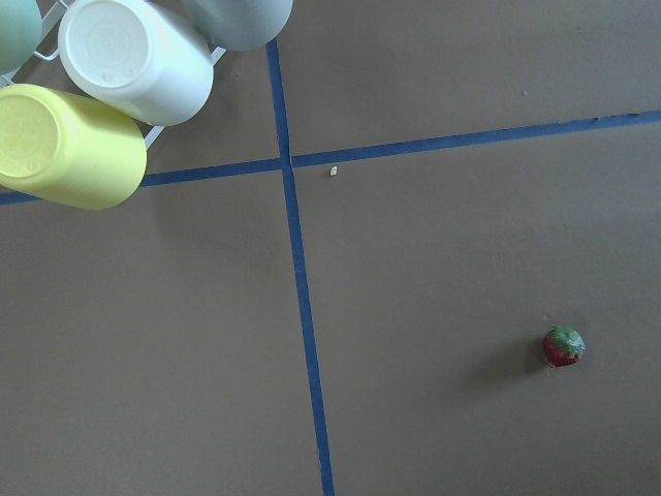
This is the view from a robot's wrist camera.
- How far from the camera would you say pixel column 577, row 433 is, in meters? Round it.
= 0.42
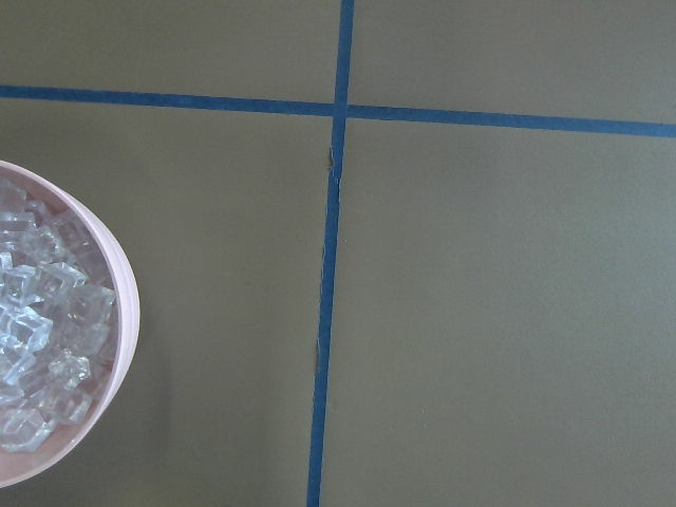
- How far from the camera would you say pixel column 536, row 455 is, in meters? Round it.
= 0.38
